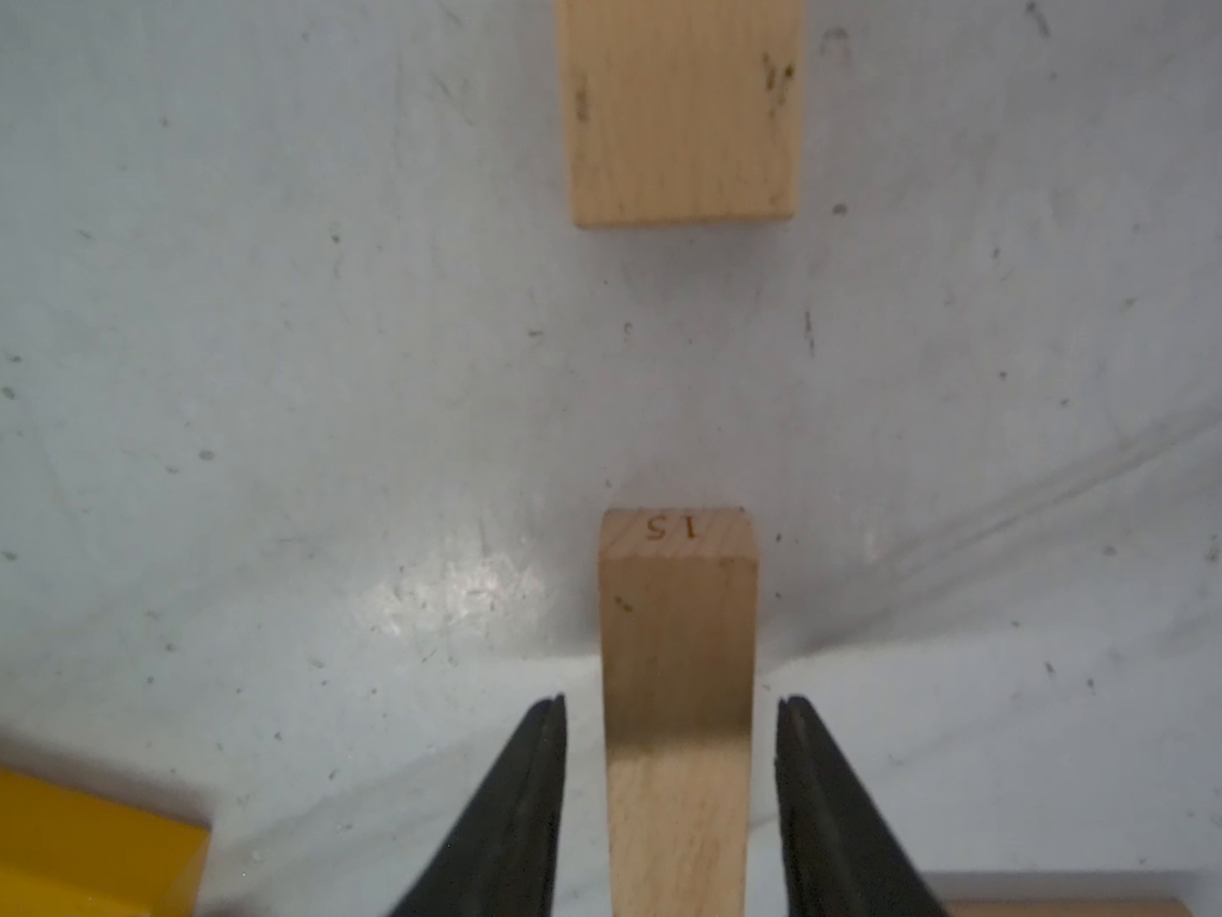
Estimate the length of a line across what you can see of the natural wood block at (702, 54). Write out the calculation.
Physical size ≈ 2.9 cm
Edge pixels: (558, 54), (799, 54)
Apparent size = 799 - 558 = 241 px
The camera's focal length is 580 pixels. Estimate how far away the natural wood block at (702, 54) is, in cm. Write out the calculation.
Depth = focal length · physical size / apparent size = 580 · 2.9 / 241 = 7.0 cm
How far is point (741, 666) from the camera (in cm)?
9.0
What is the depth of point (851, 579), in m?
0.105
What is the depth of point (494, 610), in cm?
10.5
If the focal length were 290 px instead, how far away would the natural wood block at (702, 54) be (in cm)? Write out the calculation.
Depth = focal length · physical size / apparent size = 290 · 2.9 / 241 = 3.5 cm
